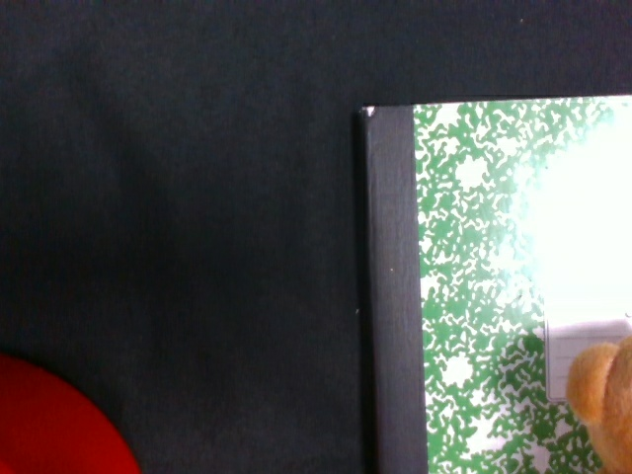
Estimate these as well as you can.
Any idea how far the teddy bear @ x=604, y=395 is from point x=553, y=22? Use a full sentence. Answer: The teddy bear @ x=604, y=395 and point x=553, y=22 sit about 13.4 cm from each other.
